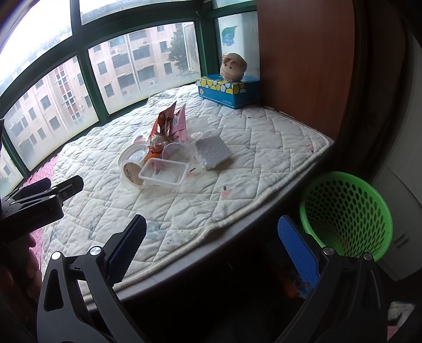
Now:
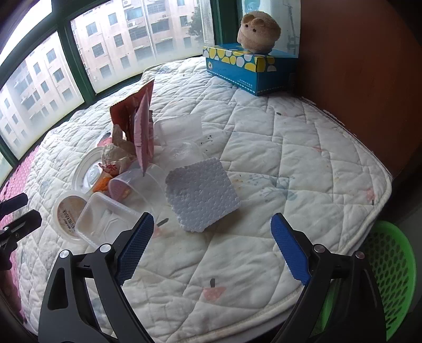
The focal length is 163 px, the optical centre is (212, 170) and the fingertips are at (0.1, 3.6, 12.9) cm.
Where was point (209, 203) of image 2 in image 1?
[217, 153]
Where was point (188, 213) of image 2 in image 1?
[208, 157]
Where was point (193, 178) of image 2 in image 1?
[208, 143]
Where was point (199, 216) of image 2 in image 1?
[213, 158]
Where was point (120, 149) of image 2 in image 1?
[162, 137]
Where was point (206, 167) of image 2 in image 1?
[213, 139]
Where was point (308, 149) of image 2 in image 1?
[266, 132]
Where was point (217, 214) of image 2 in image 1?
[222, 157]
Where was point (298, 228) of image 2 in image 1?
[263, 163]
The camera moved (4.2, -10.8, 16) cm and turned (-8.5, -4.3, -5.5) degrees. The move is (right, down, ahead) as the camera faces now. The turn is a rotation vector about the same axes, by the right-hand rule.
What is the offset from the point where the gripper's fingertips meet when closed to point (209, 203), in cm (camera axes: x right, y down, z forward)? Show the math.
In image 1: (217, 153)
Lens distortion: small
With the camera's turn undone = (217, 153) rotated by (8.5, 4.3, 5.5) degrees = (232, 129)
Parallax in y = 129 − 203 = -74 px
Pixels from centre = 129 − 170 = -41 px
Depth = (focal length × move down − pixels from centre × move ahead) ÷ parallax = (163 × (-10.8) − (-41) × 16) ÷ (-74) = (-1760.4 − (-656)) ÷ (-74) = -1104.4 ÷ (-74) = 14.9 cm
Right of the camera = (x − centre x) × depth ÷ focal length = (209 − 212) × 14.9 ÷ 163 = -0.3 cm
Down from the camera = (y − centre y) × depth ÷ focal length = (203 − 170) × 14.9 ÷ 163 = 3.0 cm
From the fingertips = (right, down, depth) − fingertips = (-0.3, 3.0, 14.9) − (0.1, 3.6, 12.9) = (-0.4, -0.6, 2.0) cm
Would the fingertips close on that exact spot? no
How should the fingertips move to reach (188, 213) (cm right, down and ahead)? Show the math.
In image 1: (208, 157)
Lens distortion: small
With the camera's turn undone = (208, 157) rotated by (8.5, 4.3, 5.5) degrees = (223, 132)
Parallax in y = 132 − 213 = -81 px
Pixels from centre = 132 − 170 = -38 px
Depth = (focal length × move down − pixels from centre × move ahead) ÷ parallax = (163 × (-10.8) − (-38) × 16) ÷ (-81) = (-1760.4 − (-608)) ÷ (-81) = -1152.4 ÷ (-81) = 14.2 cm
Right of the camera ≈ -2.2 cm
Down from the camera ≈ 3.9 cm
From the fingertips = (right, down, depth) − fingertips = (-2.2, 3.9, 14.2) − (0.1, 3.6, 12.9) = (-2.3, 0.3, 1.3) cm
Would the fingertips close on that exact spot? maybe
